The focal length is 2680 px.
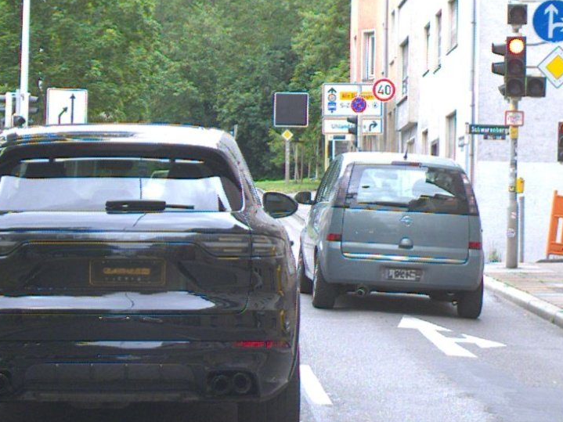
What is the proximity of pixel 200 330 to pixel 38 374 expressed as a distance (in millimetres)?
823

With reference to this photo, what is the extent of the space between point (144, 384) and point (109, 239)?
73 centimetres

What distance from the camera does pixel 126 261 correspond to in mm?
13132

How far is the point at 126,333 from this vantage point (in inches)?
515

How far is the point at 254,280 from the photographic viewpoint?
13236mm

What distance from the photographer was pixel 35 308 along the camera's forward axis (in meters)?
13.1

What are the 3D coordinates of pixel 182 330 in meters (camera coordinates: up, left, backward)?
(-0.58, 0.48, -13.13)

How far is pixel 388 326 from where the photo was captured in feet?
79.2

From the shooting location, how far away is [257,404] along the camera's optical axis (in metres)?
13.3

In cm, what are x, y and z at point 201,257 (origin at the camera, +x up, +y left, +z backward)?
(-23, 39, -1305)

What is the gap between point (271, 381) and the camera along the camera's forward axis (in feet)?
44.3

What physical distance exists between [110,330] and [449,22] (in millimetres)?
56459

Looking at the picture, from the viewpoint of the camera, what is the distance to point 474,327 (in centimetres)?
2490

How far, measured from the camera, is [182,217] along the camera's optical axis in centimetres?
1317

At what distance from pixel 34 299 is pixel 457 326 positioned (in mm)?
11943

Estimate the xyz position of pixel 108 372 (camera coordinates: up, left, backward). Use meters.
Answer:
(-0.78, 0.84, -13.04)
